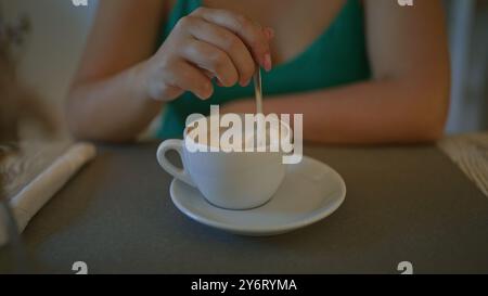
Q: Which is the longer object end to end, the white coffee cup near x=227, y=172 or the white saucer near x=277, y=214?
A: the white saucer
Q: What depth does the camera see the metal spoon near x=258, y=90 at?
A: 63 cm
